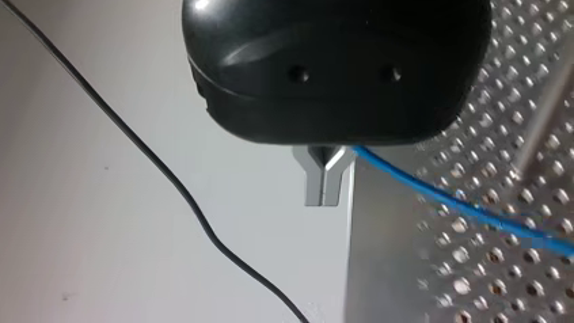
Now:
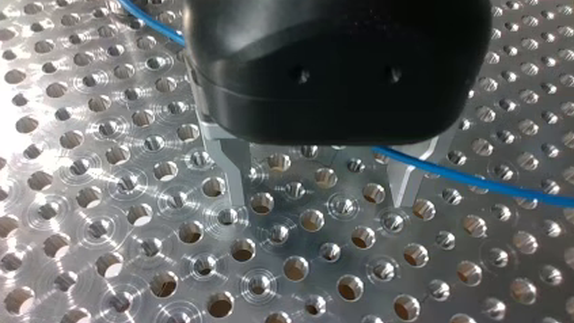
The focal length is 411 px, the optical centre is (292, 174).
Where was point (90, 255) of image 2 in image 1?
out of view
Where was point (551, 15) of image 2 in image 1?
out of view
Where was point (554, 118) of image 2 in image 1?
out of view
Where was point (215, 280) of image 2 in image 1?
out of view
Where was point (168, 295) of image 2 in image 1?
out of view
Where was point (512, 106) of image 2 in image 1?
out of view
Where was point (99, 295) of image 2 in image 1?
out of view
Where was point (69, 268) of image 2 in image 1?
out of view
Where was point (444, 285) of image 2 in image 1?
out of view
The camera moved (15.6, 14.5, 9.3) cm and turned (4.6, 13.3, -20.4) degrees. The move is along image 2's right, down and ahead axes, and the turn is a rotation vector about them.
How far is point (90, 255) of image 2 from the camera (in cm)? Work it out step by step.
Match in image 1: out of view, so can't triangulate
Estimated depth: about 14.3 cm
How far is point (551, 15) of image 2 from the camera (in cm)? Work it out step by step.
Match in image 1: out of view, so can't triangulate
Estimated depth: about 23.7 cm
